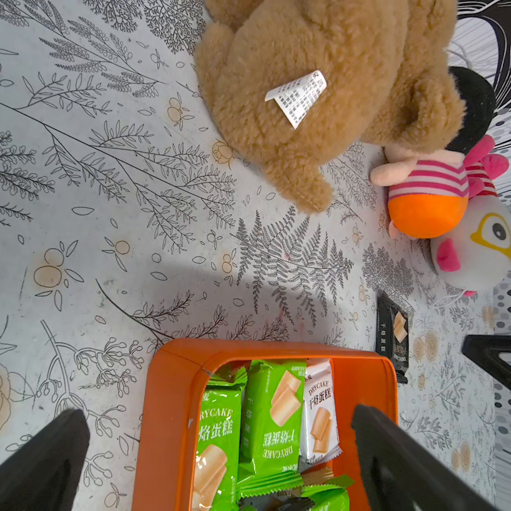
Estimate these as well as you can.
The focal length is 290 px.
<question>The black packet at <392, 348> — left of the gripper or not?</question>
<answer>no</answer>
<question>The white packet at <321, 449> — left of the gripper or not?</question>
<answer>no</answer>
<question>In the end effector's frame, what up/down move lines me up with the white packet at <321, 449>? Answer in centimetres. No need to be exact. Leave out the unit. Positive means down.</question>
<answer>15</answer>
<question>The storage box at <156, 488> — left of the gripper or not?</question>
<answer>yes</answer>
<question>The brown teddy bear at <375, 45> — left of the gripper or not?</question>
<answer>no</answer>
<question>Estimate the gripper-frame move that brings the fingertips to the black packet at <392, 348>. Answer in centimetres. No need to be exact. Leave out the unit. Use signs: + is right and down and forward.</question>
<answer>(19, 13, 17)</answer>
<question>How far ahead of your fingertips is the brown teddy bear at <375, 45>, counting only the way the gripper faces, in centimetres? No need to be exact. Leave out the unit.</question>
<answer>12</answer>
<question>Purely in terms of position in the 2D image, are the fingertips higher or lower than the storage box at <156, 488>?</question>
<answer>higher</answer>
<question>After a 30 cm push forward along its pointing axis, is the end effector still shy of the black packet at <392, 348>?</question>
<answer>no</answer>
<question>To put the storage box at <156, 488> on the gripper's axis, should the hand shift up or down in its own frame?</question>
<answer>down</answer>
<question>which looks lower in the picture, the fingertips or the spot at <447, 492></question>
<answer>the spot at <447, 492></answer>
